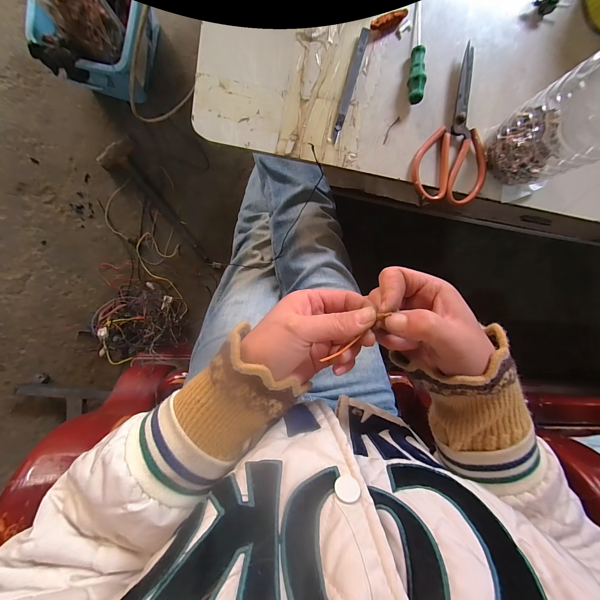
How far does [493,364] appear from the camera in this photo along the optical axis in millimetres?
197

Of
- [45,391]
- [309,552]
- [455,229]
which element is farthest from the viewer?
[455,229]

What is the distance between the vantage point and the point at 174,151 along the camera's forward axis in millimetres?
730

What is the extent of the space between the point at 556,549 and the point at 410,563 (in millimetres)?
91

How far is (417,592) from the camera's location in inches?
5.70

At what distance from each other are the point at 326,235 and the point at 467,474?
14.11 inches

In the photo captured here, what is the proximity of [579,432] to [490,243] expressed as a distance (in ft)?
1.75

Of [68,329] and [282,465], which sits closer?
[282,465]

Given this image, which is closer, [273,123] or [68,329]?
[273,123]

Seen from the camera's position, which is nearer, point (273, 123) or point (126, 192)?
point (273, 123)

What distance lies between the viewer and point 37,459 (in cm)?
32.8

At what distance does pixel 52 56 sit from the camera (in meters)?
0.56

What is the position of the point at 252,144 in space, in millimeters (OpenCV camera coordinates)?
(-63, -204, 360)

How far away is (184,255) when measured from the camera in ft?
2.54

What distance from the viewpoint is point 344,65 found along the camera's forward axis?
35.8 cm

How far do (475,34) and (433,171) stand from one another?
0.18 m

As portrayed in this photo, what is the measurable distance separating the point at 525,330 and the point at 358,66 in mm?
994

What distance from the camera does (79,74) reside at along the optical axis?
23.49 inches

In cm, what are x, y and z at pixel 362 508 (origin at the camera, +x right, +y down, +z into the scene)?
(3.5, 11.6, 15.3)

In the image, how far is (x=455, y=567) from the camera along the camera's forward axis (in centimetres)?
15.0

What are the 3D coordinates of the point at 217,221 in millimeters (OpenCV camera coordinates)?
(-234, -222, 777)

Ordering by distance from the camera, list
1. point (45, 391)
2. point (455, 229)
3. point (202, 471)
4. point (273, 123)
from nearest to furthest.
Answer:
1. point (202, 471)
2. point (273, 123)
3. point (45, 391)
4. point (455, 229)

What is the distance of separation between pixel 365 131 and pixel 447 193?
0.14 metres
